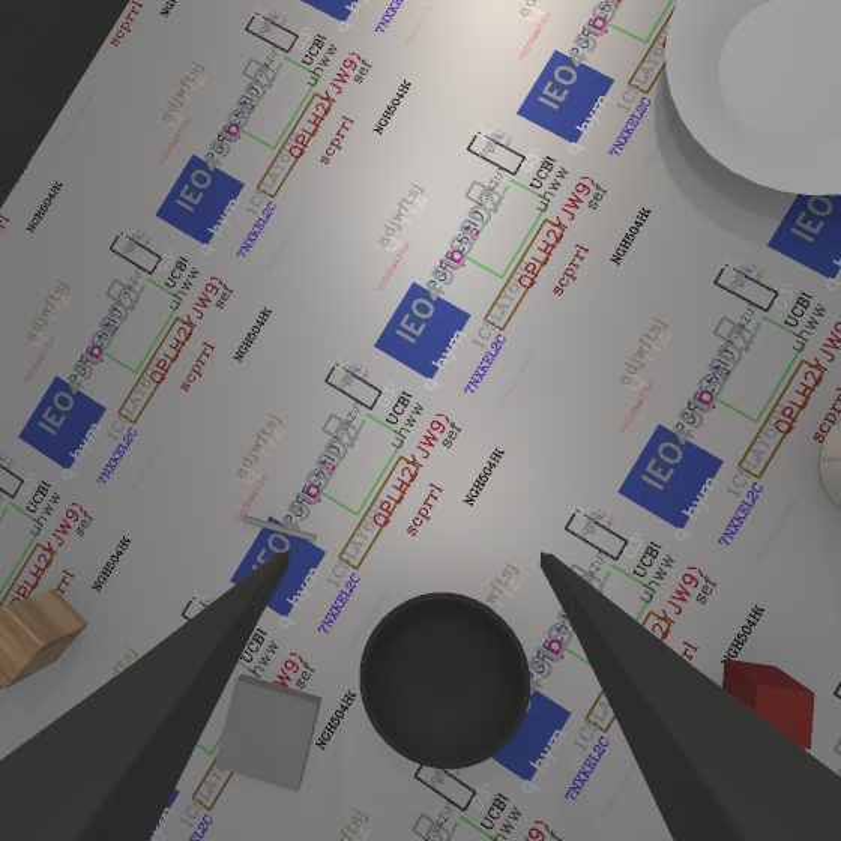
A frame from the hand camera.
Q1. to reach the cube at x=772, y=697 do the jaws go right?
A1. yep

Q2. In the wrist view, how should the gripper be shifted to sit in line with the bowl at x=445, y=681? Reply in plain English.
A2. Jog 0.016 m right and 0.113 m down.

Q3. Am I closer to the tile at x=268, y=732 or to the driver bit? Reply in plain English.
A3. Closest is the driver bit.

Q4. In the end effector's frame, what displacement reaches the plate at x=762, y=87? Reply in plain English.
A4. That's 0.193 m right, 0.208 m up and 0.140 m forward.

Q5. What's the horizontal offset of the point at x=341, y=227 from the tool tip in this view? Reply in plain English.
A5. 0.044 m left, roughly.

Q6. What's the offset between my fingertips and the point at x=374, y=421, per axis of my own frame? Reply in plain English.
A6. 0.024 m left, 0.024 m up and 0.117 m forward from the fingertips.

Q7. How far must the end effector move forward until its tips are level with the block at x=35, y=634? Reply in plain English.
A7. 0.076 m along the approach axis.

